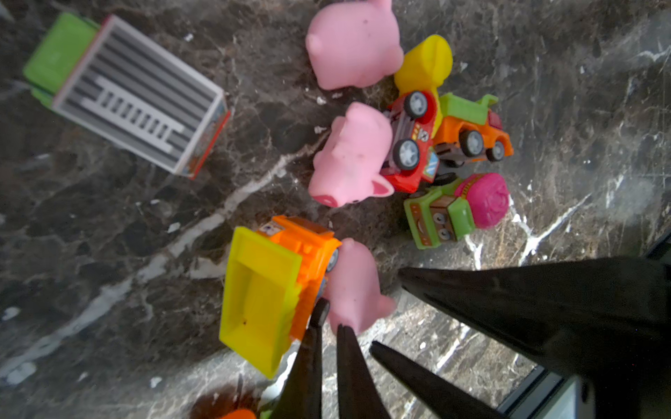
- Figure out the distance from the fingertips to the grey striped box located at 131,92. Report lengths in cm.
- 9.8 centimetres.
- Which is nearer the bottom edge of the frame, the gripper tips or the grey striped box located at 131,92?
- The gripper tips.
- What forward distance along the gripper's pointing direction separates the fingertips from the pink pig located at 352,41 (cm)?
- 5.0 centimetres.
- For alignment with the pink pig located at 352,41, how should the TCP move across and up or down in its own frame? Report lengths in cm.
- 0.9 centimetres right / 10.0 centimetres up.
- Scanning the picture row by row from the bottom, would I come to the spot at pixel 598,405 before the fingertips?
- Yes.
